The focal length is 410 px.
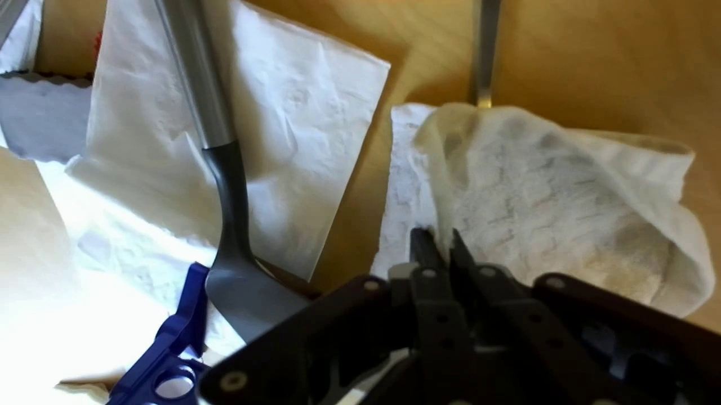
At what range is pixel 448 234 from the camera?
0.156m

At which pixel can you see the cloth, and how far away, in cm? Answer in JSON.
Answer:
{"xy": [518, 197], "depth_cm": 19.9}

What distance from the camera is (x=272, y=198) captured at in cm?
27.1

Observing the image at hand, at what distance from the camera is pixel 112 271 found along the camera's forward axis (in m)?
0.339

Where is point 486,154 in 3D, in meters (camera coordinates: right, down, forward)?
(0.056, -0.023, 0.189)

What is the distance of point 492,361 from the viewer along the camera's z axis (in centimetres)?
9.2

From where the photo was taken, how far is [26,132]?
274mm

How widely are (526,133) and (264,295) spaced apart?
0.603 ft

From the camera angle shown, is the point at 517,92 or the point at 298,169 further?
the point at 298,169

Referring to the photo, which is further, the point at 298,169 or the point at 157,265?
the point at 157,265

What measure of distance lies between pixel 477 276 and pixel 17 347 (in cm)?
55.7

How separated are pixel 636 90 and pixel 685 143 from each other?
0.107 ft

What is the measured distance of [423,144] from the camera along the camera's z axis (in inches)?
6.76

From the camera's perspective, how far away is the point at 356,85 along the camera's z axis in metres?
0.221

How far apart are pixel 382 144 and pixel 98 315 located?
32.8cm

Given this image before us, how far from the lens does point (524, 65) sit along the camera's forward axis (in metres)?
0.197

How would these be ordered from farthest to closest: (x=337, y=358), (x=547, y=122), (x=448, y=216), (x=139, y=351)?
(x=139, y=351)
(x=547, y=122)
(x=448, y=216)
(x=337, y=358)

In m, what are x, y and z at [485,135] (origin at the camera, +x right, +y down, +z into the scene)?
(0.054, -0.031, 0.183)
